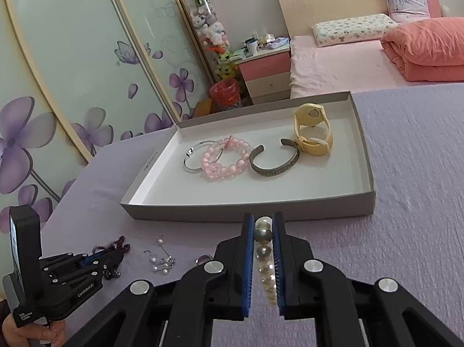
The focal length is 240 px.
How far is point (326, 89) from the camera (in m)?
1.077
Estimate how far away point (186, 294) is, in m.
0.059
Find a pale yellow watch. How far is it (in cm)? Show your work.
Pixel: (310, 114)
Edges: (294, 131), (331, 128)
Apparent size = √((331 − 294)² + (131 − 128)²) = 37 px
Physical size ≈ 5.4 cm
Distance from the camera = focal length × physical size ÷ apparent size = 240 × 5.4 ÷ 37 = 35.0 cm
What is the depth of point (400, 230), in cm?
19.3
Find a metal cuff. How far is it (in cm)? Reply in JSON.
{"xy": [268, 172], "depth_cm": 30.0}
